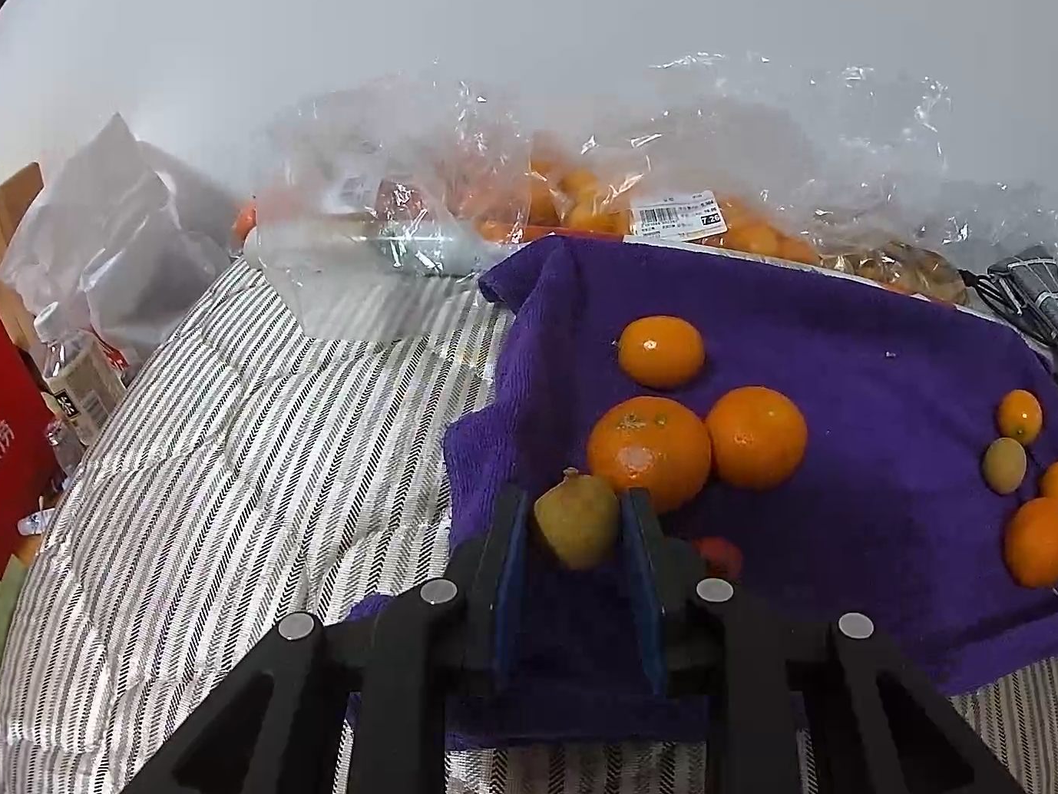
(1) Can you tell me which is farther away, the purple towel @ (851, 340) or the smaller orange @ (660, 352)?
Solution: purple towel
(2) Can I get the width of the yellow-green fruit @ (576, 521)? I need it in cm.
Solution: 2.2
(3) Looking at this photo, what's the depth of the yellow-green fruit @ (576, 521)? I need it in cm.
Solution: 10.7
(4) Roughly how far is the yellow-green fruit @ (576, 521) from the smaller orange @ (660, 352) in the actual scene? I need it in cm.
Solution: 9.8
